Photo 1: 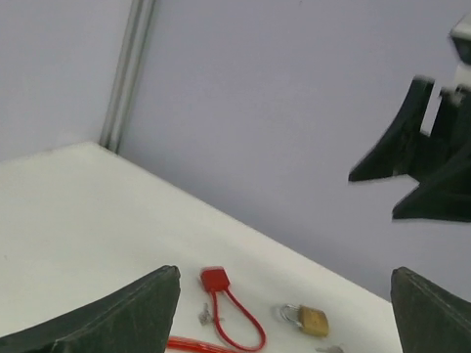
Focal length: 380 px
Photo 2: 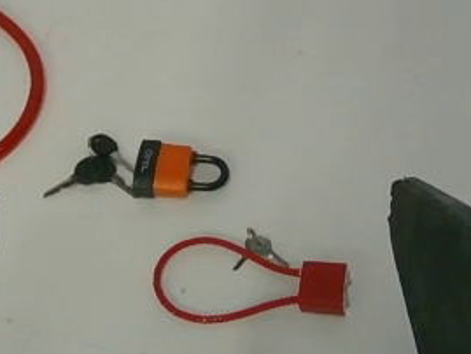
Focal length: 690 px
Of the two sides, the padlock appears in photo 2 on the left.
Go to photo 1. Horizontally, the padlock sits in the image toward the right.
